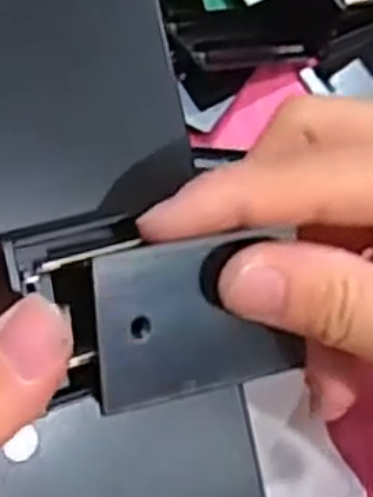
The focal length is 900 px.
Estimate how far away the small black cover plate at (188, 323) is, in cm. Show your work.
Edge pixels: (100, 386), (303, 346)
Actual size: about 4.8 cm
Size in the image = sqrt((303 - 100)^2 + (386 - 346)^2) = 207 px
Distance from the camera = focal length * actual size / size in the image = 900 * 4.8 / 207 = 20.9 cm
